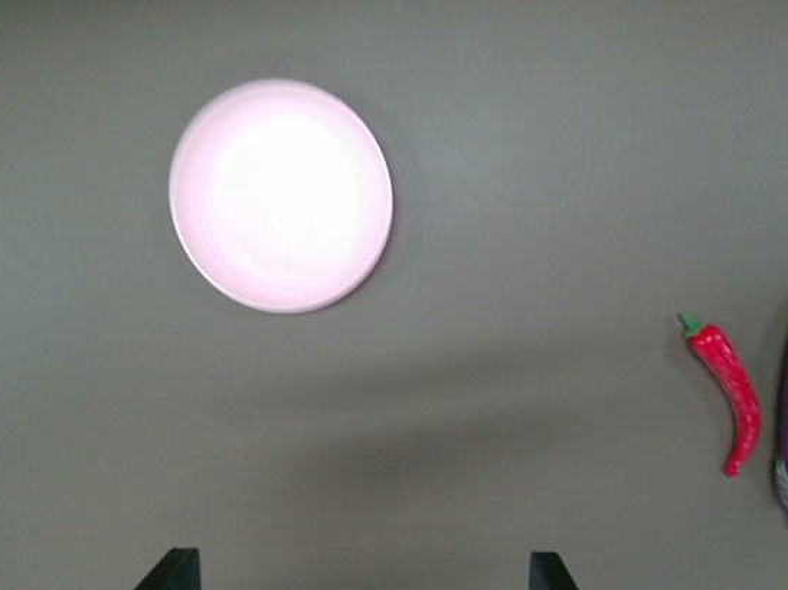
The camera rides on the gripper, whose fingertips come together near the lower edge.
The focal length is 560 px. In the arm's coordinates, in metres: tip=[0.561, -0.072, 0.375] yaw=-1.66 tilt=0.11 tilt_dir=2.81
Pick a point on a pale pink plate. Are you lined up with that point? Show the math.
Pale pink plate: at (280, 183)
Going straight down, the gripper lands at: (401, 339)
Error right in the image ≈ -0.106 m
Error up in the image ≈ 0.146 m
Image right, in the arm's axes = (cos(yaw), sin(yaw)) = (cos(-1.66), sin(-1.66)) = (-0.089, -0.996)
Image up, in the arm's axes = (-sin(yaw), cos(yaw)) = (0.996, -0.089)
Move = error right × image right + error up × image up = -0.106 × (-0.089, -0.996) + 0.146 × (0.996, -0.089) = (0.155, 0.093) m
Goal = tip + move = (0.561, -0.072) + (0.155, 0.093) = (0.716, 0.021) m
Distance to move = √(0.155² + 0.093²) = 0.181 m
Lined up (within 0.02 m)? 0.181 ≥ 0.02, so no
